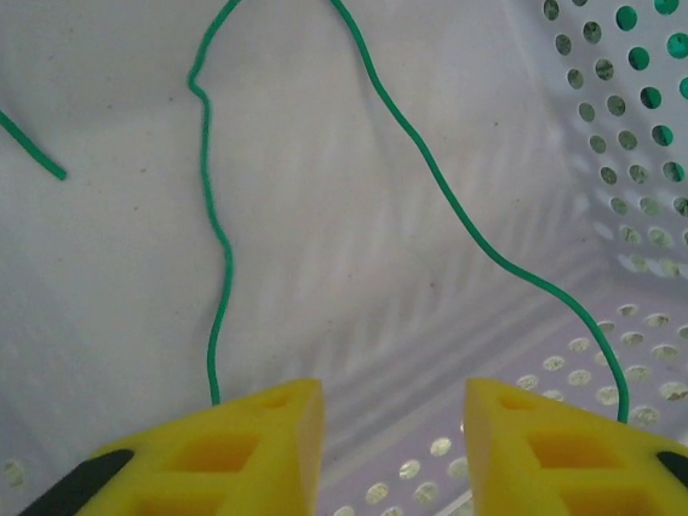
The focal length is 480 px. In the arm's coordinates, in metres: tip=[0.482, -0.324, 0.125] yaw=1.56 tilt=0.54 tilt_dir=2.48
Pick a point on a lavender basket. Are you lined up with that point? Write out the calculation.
Lavender basket: at (647, 141)
Going straight down, the gripper lands at: (307, 311)
Error right in the image ≈ 0.116 m
Error up in the image ≈ 0.063 m
Image right, in the arm's axes = (cos(yaw), sin(yaw)) = (cos(1.56), sin(1.56)) = (0.011, 1.000)
Image up, in the arm's axes = (-sin(yaw), cos(yaw)) = (-1.000, 0.011)
Move = error right * image right + error up * image up = 0.116 * (0.011, 1.000) + 0.063 * (-1.000, 0.011) = (-0.062, 0.117) m
New position = tip + move = (0.482, -0.324) + (-0.062, 0.117) = (0.420, -0.207) m
Distance to move = sqrt((-0.062)^2 + 0.117^2) = 0.132 m
Lined up (within 0.02 m)? 0.132 >= 0.02, so no
